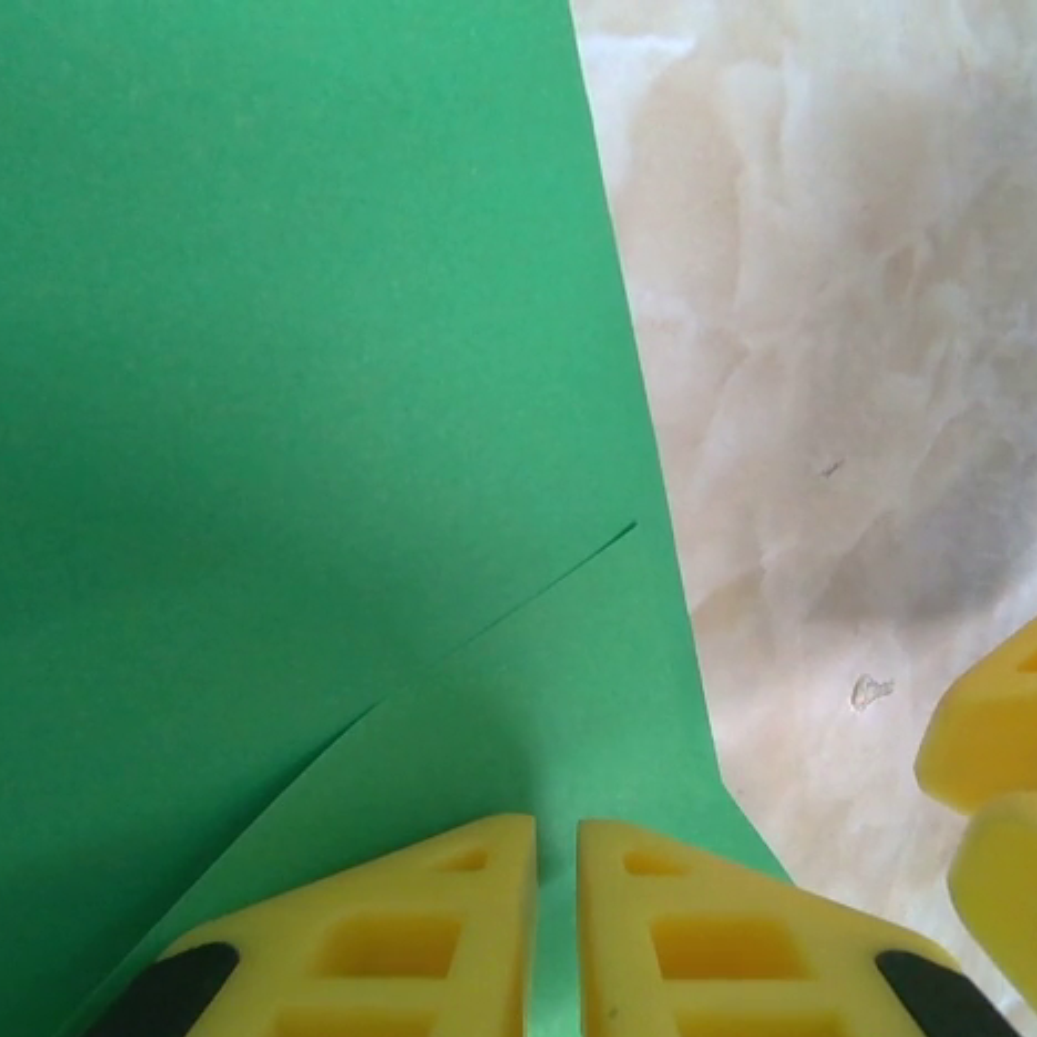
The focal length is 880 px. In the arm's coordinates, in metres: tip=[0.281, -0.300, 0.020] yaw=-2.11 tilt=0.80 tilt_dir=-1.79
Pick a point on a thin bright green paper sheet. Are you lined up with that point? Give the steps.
Thin bright green paper sheet: at (269, 563)
Spot straight below the gripper: (529, 839)
Error right in the image ≈ -0.027 m
Error up in the image ≈ 0.036 m
Image right, in the arm's axes = (cos(yaw), sin(yaw)) = (cos(-2.11), sin(-2.11)) = (-0.513, -0.858)
Image up, in the arm's axes = (-sin(yaw), cos(yaw)) = (0.858, -0.513)
Move = error right × image right + error up × image up = -0.027 × (-0.513, -0.858) + 0.036 × (0.858, -0.513) = (0.045, 0.005) m
Goal = tip + move = (0.281, -0.300) + (0.045, 0.005) = (0.326, -0.295) m
Length of the move = √(0.045² + 0.005²) = 0.045 m
Lined up (within 0.02 m)? 0.045 ≥ 0.02, so no
